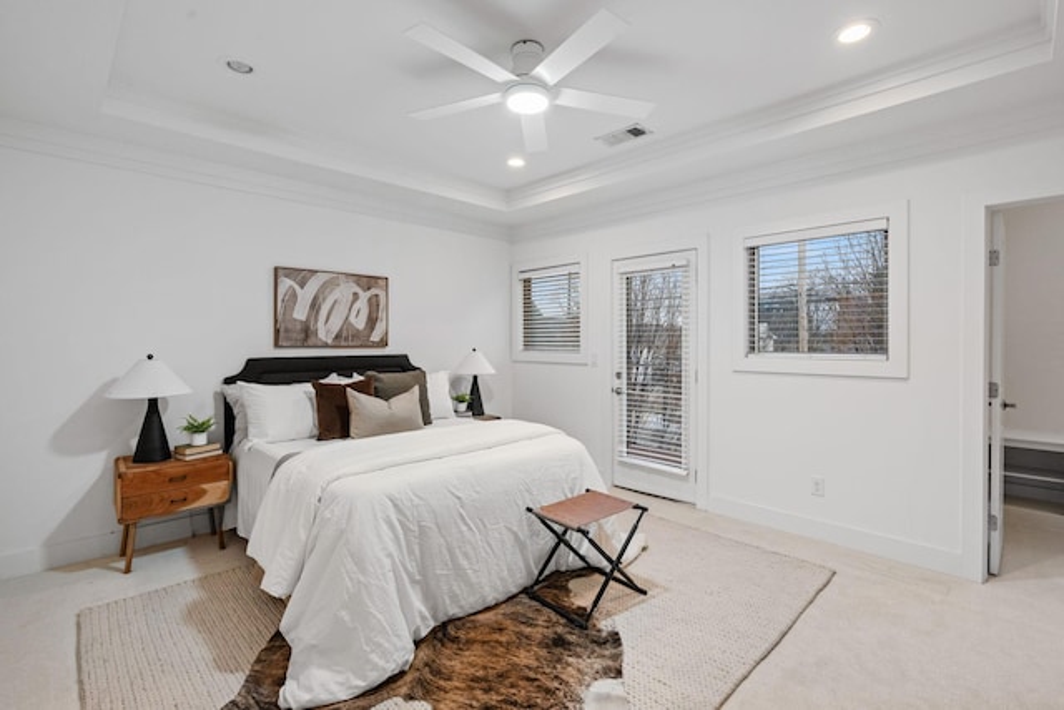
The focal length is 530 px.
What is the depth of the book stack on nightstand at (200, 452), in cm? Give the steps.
Opposite edges: (172, 453), (221, 450)
Actual size: about 29.9 cm
Size in the image = sqrt((221 - 172)^2 + (453 - 450)^2) = 49 px
Depth = focal length * actual size / size in the image = 530 * 29.9 / 49 = 323.4 cm
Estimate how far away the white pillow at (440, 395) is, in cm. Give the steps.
Opposite edges: (437, 371), (443, 419)
Actual size: about 38.8 cm
Size in the image = sqrt((443 - 437)^2 + (419 - 371)^2) = 48 px
Depth = focal length * actual size / size in the image = 530 * 38.8 / 48 = 428.4 cm
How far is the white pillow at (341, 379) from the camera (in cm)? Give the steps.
Opposite edges: (320, 380), (364, 378)
Actual size: about 32.6 cm
Size in the image = sqrt((364 - 320)^2 + (380 - 378)^2) = 44 px
Depth = focal length * actual size / size in the image = 530 * 32.6 / 44 = 392.7 cm
